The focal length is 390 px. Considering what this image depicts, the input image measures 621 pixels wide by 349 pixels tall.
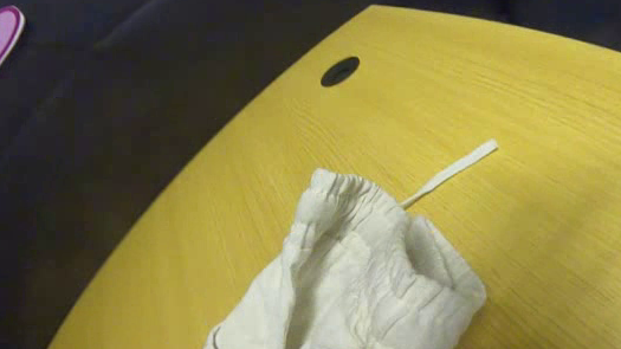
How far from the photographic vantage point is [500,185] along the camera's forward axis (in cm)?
22.0

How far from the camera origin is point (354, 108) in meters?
0.400

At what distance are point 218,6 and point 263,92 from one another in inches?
7.14

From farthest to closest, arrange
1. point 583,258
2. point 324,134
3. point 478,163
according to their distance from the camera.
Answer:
1. point 324,134
2. point 478,163
3. point 583,258

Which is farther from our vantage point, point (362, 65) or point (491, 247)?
point (362, 65)

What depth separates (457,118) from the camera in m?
0.289

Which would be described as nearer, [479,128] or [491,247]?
[491,247]

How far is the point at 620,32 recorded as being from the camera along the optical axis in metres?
0.414

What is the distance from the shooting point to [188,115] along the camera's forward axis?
55.5 centimetres

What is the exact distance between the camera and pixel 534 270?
0.169 metres

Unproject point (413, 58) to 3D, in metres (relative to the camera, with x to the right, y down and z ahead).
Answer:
(0.112, -0.152, 0.402)

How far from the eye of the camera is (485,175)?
233 mm

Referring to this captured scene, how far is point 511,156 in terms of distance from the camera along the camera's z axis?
0.230m

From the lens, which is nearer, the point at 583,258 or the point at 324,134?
the point at 583,258

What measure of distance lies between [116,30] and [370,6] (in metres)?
0.423

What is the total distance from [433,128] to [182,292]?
315 millimetres

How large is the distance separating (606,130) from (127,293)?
0.581 meters

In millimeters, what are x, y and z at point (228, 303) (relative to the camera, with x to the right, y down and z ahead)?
(-77, 127, 314)

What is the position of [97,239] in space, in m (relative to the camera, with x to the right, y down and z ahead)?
(-0.381, 0.118, 0.578)

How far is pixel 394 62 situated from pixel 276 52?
22.5 centimetres

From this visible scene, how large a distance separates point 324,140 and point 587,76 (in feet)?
0.850

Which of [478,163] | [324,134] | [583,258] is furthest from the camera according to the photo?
[324,134]

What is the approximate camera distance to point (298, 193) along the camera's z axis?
1.162 ft
